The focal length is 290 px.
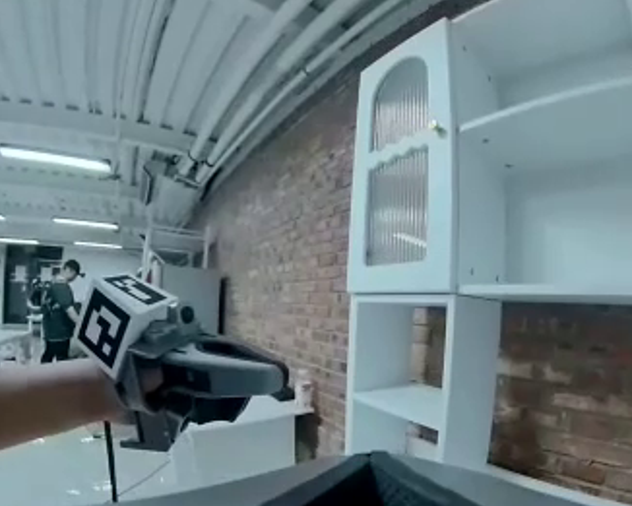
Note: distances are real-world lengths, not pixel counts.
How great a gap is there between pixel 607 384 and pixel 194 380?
0.785m

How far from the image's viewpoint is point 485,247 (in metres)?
0.558

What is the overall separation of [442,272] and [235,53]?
6.810 ft

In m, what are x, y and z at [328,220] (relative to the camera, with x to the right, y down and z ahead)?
(0.058, -0.156, 1.400)

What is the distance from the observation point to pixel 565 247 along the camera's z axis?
1.657 ft

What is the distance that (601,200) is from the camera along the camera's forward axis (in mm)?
450

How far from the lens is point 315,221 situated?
1.499 m

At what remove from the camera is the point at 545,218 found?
551 mm

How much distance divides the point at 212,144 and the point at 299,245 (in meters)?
1.459

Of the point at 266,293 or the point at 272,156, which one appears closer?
the point at 266,293

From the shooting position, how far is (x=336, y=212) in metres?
1.361

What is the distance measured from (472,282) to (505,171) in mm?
324

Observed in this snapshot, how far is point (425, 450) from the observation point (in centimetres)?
70.2

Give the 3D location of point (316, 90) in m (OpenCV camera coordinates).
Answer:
(-0.018, -0.979, 1.720)

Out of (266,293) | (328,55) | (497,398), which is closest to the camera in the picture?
(497,398)

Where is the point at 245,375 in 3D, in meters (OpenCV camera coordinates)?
(-0.061, 0.099, 0.230)

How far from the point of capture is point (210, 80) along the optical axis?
2.117 meters

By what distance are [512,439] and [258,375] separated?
2.446 feet

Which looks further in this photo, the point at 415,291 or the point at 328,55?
the point at 328,55

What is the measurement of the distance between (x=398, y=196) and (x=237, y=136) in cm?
192.6

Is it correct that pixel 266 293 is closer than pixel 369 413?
No

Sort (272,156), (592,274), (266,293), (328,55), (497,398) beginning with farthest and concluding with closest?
(272,156) > (266,293) > (328,55) > (497,398) > (592,274)

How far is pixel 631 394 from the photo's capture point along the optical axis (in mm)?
359
